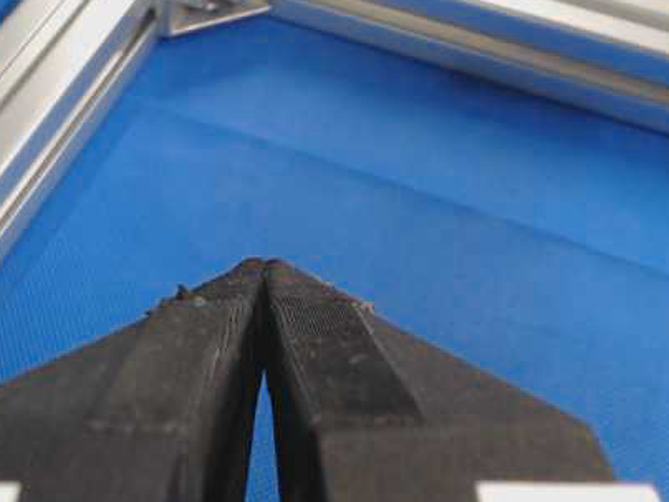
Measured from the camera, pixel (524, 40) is 312 mm away.
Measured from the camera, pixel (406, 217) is 288 mm away.
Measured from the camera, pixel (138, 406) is 81 mm away.
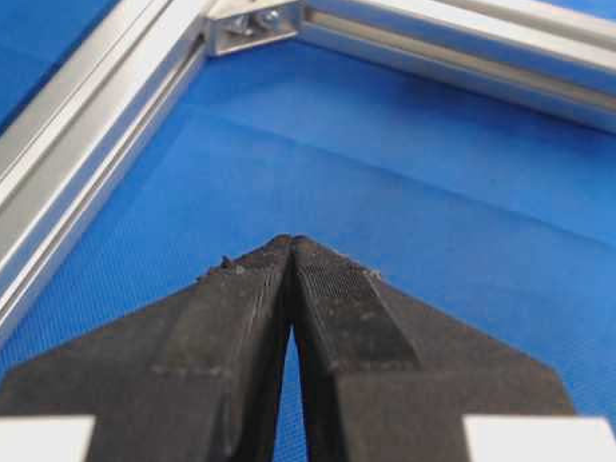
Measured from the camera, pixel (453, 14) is 306 mm away.
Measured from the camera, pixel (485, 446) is 67 mm away.
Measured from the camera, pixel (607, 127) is 311 mm away.
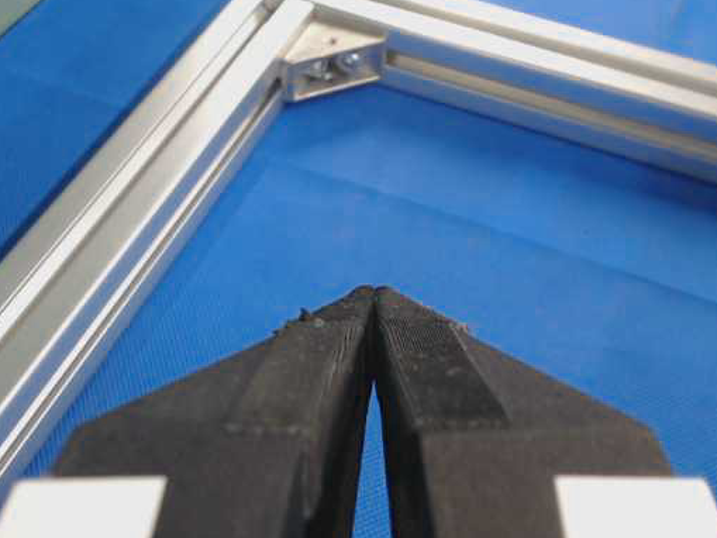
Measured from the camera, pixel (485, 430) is 76 mm away.
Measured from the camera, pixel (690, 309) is 275 mm away.
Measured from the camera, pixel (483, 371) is 96 mm away.
